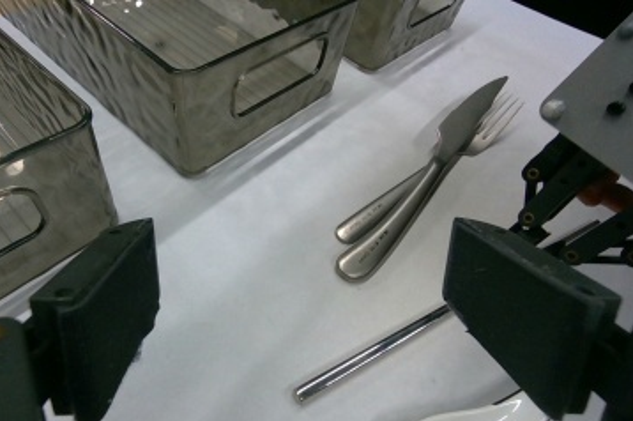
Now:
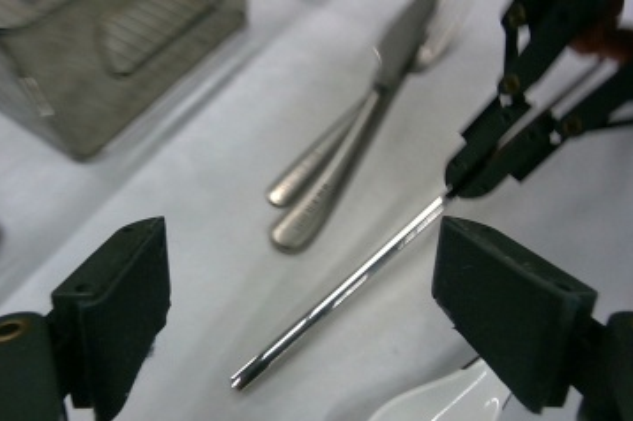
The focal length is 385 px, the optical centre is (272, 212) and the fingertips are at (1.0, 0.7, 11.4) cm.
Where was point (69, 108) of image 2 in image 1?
[194, 134]
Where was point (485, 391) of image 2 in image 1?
out of view
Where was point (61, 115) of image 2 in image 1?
[185, 138]
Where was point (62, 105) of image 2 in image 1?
[190, 130]
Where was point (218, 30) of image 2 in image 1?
[309, 94]
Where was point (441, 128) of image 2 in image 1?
[485, 201]
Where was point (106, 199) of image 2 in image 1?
[203, 210]
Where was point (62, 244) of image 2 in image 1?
[164, 240]
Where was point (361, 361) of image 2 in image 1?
[404, 386]
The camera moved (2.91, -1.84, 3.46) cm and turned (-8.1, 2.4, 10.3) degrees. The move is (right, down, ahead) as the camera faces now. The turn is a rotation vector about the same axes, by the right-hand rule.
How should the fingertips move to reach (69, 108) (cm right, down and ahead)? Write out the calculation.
Same point in image 1: (194, 134)
Lens distortion: small
With the camera's turn undone = (194, 134) rotated by (8.1, -2.4, -10.3) degrees = (155, 92)
Shift in x = 155 - 69 = 86 px
Pixels from centre = 155 - 272 = -117 px
Depth = (focal length × move right - pixels from centre × move ahead) / shift = (385 × 2.91 - (-117) × 3.46) / 86 = (1120.35 - (-404.82)) / 86 = 1525.17 / 86 = 17.7 cm
Right of the camera = (x - centre x) × depth / focal length = (69 - 272) × 17.7 / 385 = -9.3 cm
Down from the camera = (y - centre y) × depth / focal length = (108 - 212) × 17.7 / 385 = -4.8 cm
From the fingertips = (right, down, depth) - fingertips = (-9.3, -4.8, 17.7) - (1.0, 0.7, 11.4) = (-10.3, -5.5, 6.3) cm
Would the fingertips close on that exact spot? no
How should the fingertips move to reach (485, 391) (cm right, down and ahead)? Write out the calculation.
Same point in image 1: out of view, so can't triangulate
Estimated depth ≈ 14.5 cm
Right of the camera = (x - centre x) × depth / focal length = (485 - 272) × 14.5 / 385 = 8.0 cm
Down from the camera = (y - centre y) × depth / focal length = (391 - 212) × 14.5 / 385 = 6.7 cm
From the fingertips = (right, down, depth) - fingertips = (8.0, 6.7, 14.5) - (1.0, 0.7, 11.4) = (7.0, 6.0, 3.1) cm
Would the fingertips close on that exact spot? no
